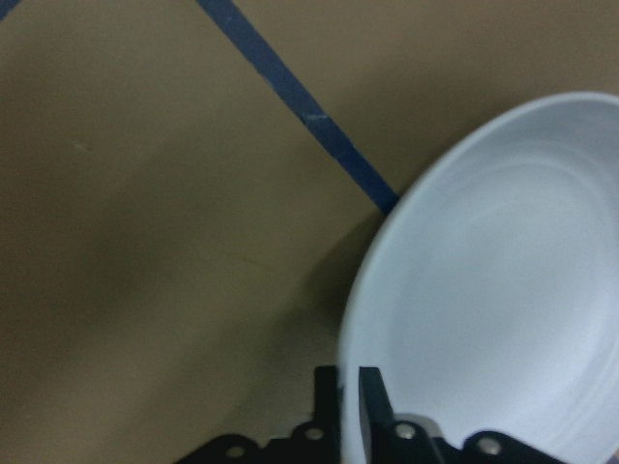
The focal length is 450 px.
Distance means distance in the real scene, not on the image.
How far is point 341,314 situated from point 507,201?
94mm

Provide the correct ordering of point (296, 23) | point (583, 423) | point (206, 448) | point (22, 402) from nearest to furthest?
point (206, 448)
point (296, 23)
point (22, 402)
point (583, 423)

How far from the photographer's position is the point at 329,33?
0.574ft

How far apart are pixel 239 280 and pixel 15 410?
0.113 m

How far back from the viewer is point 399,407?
212 millimetres

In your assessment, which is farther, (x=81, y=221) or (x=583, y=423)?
(x=583, y=423)

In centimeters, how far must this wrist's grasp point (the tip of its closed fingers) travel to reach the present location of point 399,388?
6.4

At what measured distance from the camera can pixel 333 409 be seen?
12.8cm

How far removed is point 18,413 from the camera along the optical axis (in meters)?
0.196

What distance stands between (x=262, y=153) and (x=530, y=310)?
0.505ft

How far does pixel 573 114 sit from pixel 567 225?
0.061 m

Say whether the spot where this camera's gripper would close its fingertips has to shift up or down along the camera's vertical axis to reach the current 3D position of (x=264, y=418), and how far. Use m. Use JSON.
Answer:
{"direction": "down", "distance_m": 0.034}

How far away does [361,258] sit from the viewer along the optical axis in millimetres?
205

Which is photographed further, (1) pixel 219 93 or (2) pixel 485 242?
(2) pixel 485 242

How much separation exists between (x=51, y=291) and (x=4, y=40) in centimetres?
9.5

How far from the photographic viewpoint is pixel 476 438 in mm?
108

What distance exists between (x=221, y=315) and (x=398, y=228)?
8.8 cm

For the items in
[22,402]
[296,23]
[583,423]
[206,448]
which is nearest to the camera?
[206,448]

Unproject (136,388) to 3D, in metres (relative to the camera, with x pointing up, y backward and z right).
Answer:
(-0.070, -0.203, -0.079)

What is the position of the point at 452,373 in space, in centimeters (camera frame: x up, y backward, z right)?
(-6.9, -22.0, 6.9)

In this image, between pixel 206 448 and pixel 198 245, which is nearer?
pixel 206 448

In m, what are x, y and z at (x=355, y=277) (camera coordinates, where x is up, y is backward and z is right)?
(-0.020, -0.206, 0.020)

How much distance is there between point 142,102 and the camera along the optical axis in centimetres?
16.9

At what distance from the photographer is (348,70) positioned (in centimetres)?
18.0

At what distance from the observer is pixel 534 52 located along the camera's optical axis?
0.194m

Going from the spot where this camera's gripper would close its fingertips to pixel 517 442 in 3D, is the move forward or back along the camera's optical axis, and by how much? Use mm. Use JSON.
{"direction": "back", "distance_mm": 53}

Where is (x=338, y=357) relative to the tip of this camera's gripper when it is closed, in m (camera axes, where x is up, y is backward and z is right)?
(-0.001, -0.053, 0.000)
